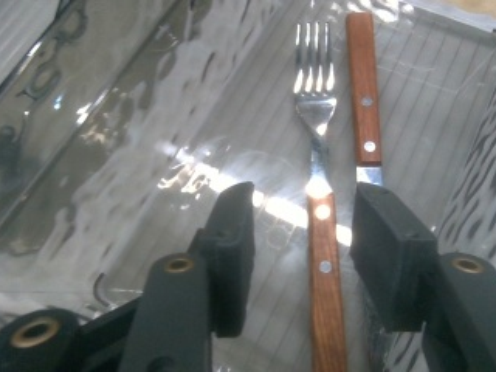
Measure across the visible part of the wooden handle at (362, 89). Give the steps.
Real size ≈ 1.4 cm
Opposite edges: (352, 90), (377, 89)
Size in the image = √((377 - 352)² + (90 - 89)²) = 25 px
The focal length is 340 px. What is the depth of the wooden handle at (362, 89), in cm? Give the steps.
Depth = focal length × real size / size in the image = 340 × 1.4 / 25 = 19.0 cm
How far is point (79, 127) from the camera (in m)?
0.122
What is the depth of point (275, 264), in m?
0.178
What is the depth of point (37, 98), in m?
0.144
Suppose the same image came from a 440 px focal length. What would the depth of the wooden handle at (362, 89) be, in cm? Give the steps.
Depth = focal length × real size / size in the image = 440 × 1.4 / 25 = 24.6 cm
